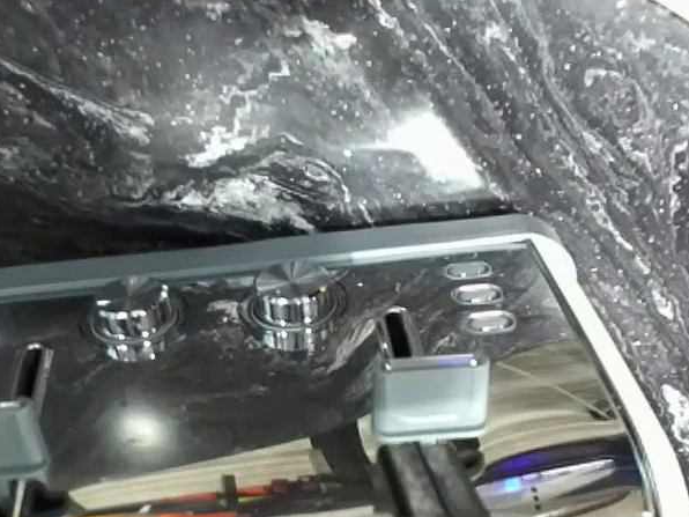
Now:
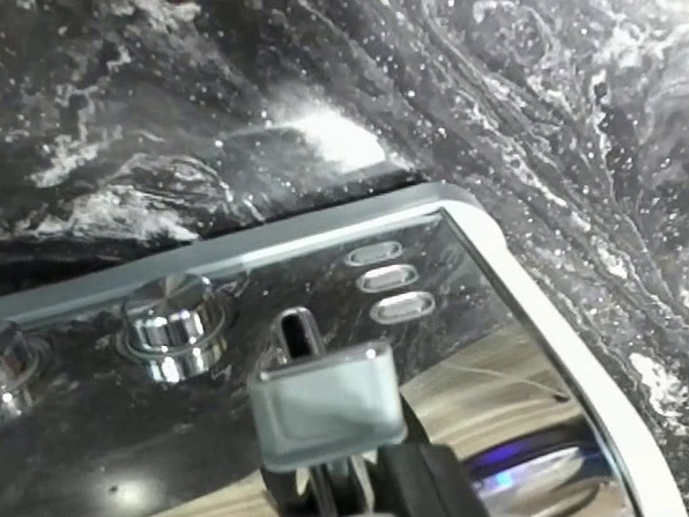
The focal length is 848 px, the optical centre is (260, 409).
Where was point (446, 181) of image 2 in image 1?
[534, 213]
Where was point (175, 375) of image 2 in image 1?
[285, 346]
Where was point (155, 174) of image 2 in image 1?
[289, 170]
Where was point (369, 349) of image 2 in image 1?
[472, 359]
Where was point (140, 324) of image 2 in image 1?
[267, 300]
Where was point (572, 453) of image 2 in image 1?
[607, 464]
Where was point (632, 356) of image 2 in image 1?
[664, 387]
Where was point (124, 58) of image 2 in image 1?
[284, 71]
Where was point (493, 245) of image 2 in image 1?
[567, 277]
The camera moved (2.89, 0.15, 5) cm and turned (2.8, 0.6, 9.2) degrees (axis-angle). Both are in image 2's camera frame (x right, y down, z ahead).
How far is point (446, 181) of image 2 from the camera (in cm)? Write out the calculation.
Match in image 1: (534, 213)
Lens distortion: small
Corrected for the turn = (534, 213) rotated by (-2.8, -0.6, -9.2) degrees = (490, 217)
Disparity in x = 490 - 446 = 44 px
Pixels from centre = 490 - 260 = 230 px
Depth = (focal length × move right - pixels from centre × move ahead) / disparity = (848 × 2.89 - 230 × 5) / 44 = (2450.72 - 1150) / 44 = 1300.72 / 44 = 29.6 cm
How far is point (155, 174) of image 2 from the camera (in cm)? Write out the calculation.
Match in image 1: (289, 170)
Lens distortion: small
Corrected for the turn = (289, 170) rotated by (-2.8, -0.6, -9.2) degrees = (245, 213)
Disparity in x = 245 - 155 = 90 px
Pixels from centre = 245 - 260 = -15 px
Depth = (focal length × move right - pixels from centre × move ahead) / disparity = (848 × 2.89 - (-15) × 5) / 90 = (2450.72 - (-75)) / 90 = 2525.72 / 90 = 28.1 cm
